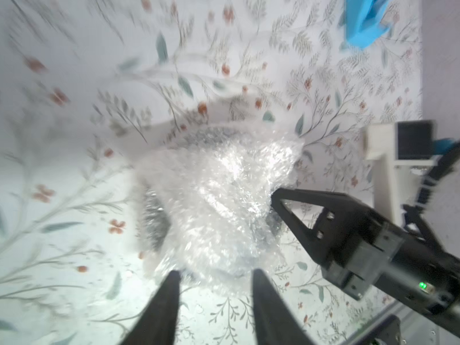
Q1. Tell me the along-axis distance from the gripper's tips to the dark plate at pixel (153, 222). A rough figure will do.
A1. approx. 77 mm

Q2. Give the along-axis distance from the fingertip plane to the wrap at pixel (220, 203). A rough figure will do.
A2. approx. 80 mm

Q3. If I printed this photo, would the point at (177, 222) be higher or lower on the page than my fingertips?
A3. higher

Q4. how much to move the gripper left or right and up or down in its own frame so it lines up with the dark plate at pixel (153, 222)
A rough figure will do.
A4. 64 mm to the left and 32 mm down

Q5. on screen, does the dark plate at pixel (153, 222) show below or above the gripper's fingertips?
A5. above

